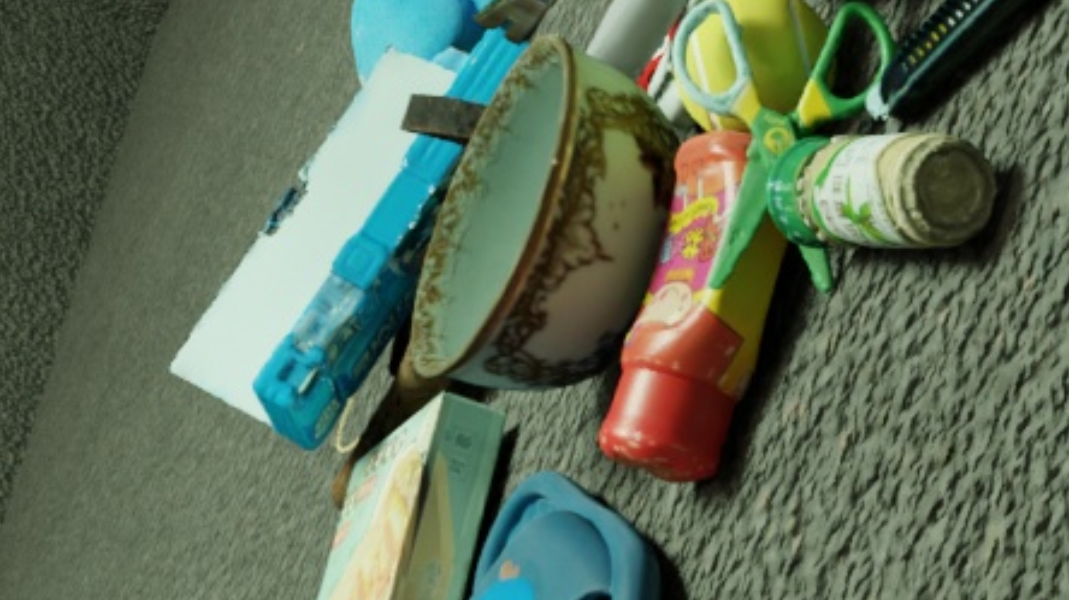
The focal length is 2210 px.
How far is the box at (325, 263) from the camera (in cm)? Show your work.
Edges: (493, 31), (245, 415)
Physical span ≈ 25.7 cm
Span in pixels = sqrt((493 - 245)^2 + (415 - 31)^2) = 457 px
Depth = focal length * physical span / span in pixels = 2210 * 25.7 / 457 = 124.3 cm
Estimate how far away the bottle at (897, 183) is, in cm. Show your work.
Edges: (769, 190), (997, 190)
Physical span ≈ 7.9 cm
Span in pixels = 997 - 769 = 228 px
Depth = focal length * physical span / span in pixels = 2210 * 7.9 / 228 = 76.6 cm
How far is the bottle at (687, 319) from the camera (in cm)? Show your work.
Edges: (747, 131), (652, 474)
Physical span ≈ 13.9 cm
Span in pixels = sqrt((747 - 652)^2 + (474 - 131)^2) = 356 px
Depth = focal length * physical span / span in pixels = 2210 * 13.9 / 356 = 86.3 cm
